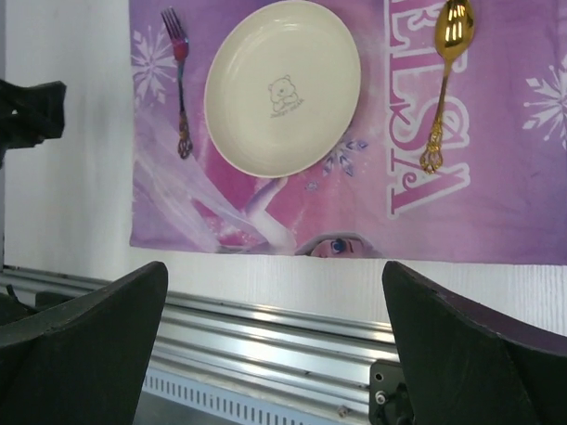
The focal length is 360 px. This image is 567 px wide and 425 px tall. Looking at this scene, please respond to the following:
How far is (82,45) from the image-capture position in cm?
60.9

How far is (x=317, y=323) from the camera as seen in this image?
0.419m

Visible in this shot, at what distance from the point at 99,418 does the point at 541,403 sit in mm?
99

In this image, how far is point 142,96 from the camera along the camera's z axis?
0.540 meters

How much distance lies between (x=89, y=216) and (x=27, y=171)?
0.207 metres

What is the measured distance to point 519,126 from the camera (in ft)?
1.066

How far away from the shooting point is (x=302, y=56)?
1.378 ft

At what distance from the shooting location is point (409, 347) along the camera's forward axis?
11.9cm

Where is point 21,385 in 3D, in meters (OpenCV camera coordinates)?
(-0.047, 0.031, 0.065)

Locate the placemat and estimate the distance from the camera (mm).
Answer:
[506, 204], 330 mm

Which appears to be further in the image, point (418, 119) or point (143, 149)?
point (143, 149)

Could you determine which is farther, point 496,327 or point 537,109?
point 537,109

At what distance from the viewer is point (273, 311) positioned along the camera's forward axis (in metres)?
0.445

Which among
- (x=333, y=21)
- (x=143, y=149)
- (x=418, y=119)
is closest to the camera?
(x=418, y=119)

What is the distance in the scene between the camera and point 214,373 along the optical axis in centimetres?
48.1

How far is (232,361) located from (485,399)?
0.437 meters

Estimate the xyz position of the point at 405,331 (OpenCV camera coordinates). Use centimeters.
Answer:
(4.2, 4.1, 12.3)

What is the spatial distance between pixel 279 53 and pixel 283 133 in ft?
0.314
